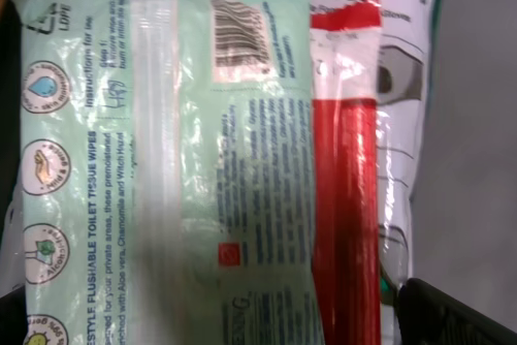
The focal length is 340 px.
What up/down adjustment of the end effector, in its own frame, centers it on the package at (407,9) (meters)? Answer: Go 0.075 m up.
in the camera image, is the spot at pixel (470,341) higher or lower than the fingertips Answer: In the camera image, the spot at pixel (470,341) appears lower than the fingertips.
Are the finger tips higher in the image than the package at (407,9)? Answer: No.
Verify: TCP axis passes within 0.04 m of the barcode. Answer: no
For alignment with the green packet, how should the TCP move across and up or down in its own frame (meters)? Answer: Move the gripper 0.013 m left and 0.042 m up.
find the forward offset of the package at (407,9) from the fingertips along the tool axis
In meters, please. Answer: The package at (407,9) is 0.050 m ahead.
